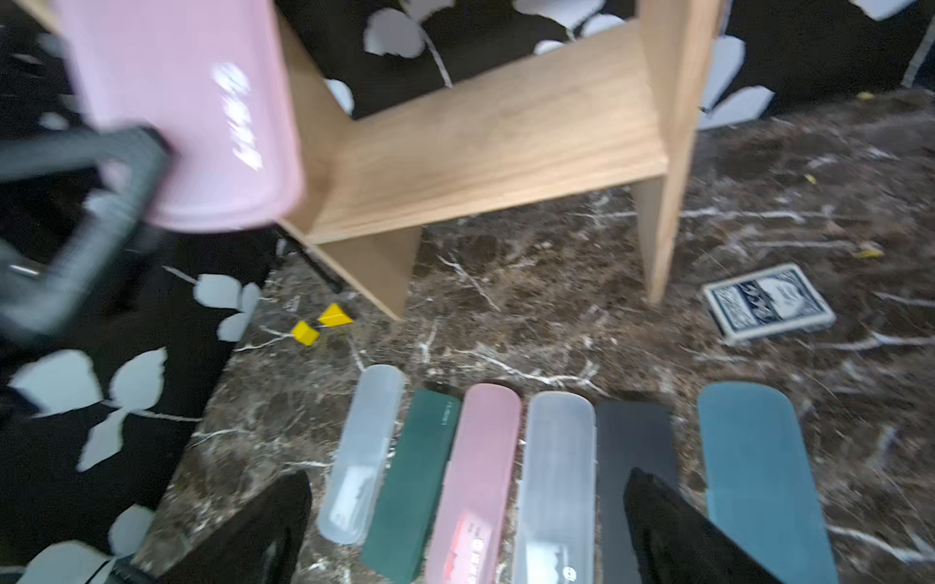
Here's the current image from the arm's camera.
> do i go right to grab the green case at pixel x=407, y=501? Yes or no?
no
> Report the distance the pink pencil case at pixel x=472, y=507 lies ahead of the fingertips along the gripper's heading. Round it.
17 centimeters
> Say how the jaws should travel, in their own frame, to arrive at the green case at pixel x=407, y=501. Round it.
left: 7 centimeters; down: 30 centimeters; forward: 19 centimeters
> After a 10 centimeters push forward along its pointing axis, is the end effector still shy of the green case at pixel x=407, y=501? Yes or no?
yes
